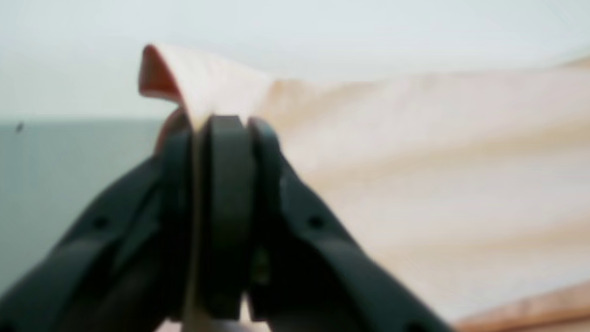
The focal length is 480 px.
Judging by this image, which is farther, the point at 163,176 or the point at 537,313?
the point at 537,313

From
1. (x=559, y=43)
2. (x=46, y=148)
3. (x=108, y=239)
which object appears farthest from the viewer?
(x=559, y=43)

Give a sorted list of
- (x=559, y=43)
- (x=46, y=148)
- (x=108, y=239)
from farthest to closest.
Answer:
(x=559, y=43) → (x=46, y=148) → (x=108, y=239)

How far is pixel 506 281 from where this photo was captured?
18.5 cm

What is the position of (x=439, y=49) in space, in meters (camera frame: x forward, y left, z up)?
(0.200, -0.055, 0.046)

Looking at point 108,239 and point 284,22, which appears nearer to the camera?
point 108,239

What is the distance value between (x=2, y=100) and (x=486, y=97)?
0.180m

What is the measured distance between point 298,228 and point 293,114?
92 mm

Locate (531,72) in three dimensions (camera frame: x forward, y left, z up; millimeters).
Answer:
(207, -92, 37)

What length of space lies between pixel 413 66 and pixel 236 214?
0.130m

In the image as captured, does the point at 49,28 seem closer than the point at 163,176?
No

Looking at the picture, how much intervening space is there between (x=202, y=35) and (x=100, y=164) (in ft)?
0.200

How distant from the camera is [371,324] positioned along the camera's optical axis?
0.211 ft

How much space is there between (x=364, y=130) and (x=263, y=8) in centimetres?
6.0

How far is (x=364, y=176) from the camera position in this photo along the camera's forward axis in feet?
0.582

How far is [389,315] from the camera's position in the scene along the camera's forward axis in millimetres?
67

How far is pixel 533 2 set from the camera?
0.704ft

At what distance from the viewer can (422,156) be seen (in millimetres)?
186

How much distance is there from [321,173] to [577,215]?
0.104 metres

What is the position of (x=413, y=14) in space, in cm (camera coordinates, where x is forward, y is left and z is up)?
(19.8, -4.5, 6.0)

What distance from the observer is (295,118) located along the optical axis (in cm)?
17.1

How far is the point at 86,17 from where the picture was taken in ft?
0.540

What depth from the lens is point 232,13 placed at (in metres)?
0.179
